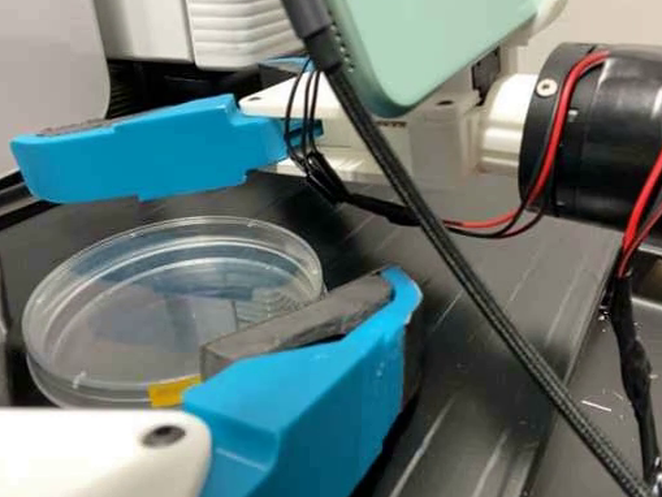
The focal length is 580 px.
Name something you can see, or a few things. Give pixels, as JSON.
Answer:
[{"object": "clear petri dish", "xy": [160, 293]}]

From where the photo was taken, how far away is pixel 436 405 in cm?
17.0

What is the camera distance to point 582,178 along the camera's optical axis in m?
0.16

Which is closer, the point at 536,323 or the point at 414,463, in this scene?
the point at 414,463

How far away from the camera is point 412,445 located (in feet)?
0.52

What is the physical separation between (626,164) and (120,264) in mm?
166

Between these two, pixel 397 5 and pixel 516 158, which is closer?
pixel 397 5

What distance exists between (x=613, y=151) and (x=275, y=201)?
0.566 ft

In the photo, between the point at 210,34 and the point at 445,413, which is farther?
the point at 210,34

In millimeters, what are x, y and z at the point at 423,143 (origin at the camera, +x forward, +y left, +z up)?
(184, -29, 33)

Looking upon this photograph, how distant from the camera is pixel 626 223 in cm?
16.1

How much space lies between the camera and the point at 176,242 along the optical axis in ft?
0.73

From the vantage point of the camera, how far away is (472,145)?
18.4 cm

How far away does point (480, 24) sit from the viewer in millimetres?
153

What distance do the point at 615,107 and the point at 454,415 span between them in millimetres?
95

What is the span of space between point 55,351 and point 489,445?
12.5 centimetres

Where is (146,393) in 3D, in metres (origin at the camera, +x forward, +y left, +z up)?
(0.148, 0.045, -0.035)

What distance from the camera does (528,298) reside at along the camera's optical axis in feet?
0.71
